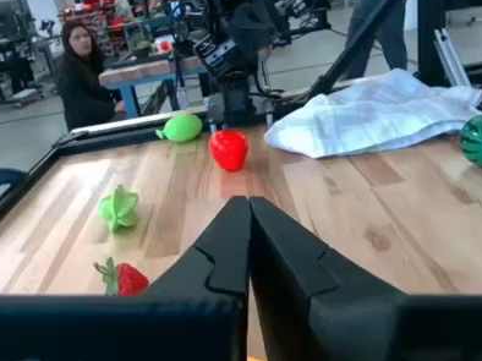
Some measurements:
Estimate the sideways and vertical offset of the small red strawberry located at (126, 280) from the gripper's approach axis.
Left by 93 millimeters and down by 177 millimeters
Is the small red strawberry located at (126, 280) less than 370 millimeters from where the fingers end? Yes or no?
Yes
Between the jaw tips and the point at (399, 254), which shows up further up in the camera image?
The jaw tips
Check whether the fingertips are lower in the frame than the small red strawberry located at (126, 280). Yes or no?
No
